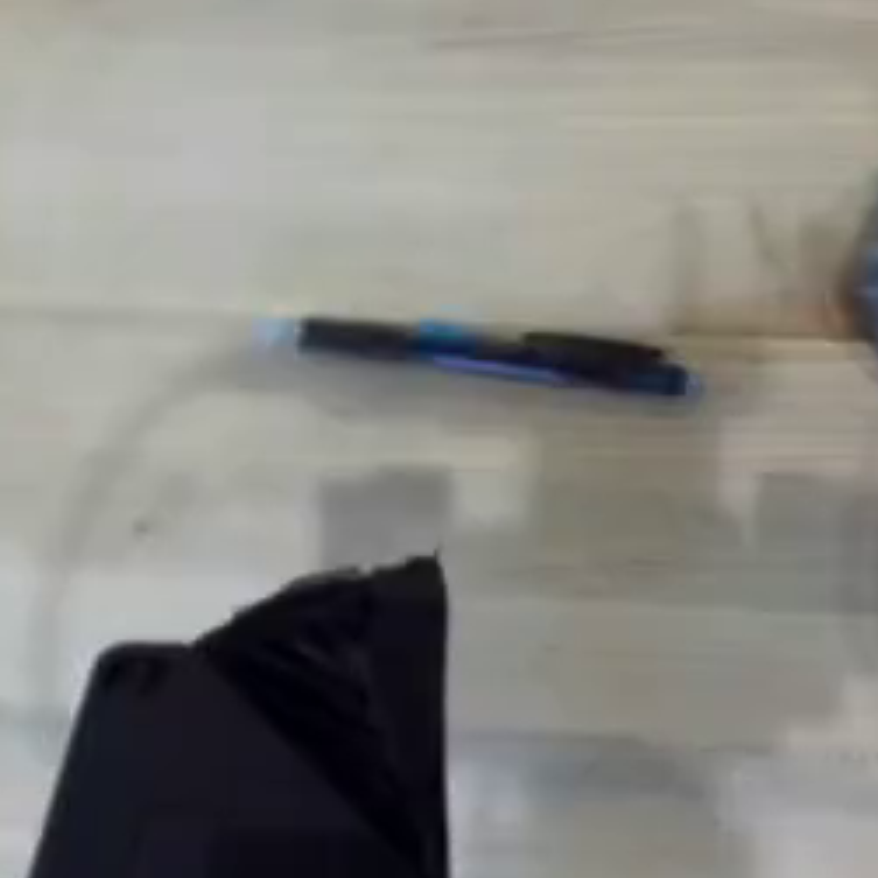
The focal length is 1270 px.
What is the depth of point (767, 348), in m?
0.426
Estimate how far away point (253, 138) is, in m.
0.426
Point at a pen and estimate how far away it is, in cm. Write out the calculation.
Location: (519, 358)
Endpoints: (267, 327), (695, 374)
Apparent span = √((695 - 267)² + (374 - 327)²) = 431 px
Physical span ≈ 14.3 cm
Depth = focal length × physical span / apparent span = 1270 × 14.3 / 431 = 42.1 cm
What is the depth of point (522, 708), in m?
0.432
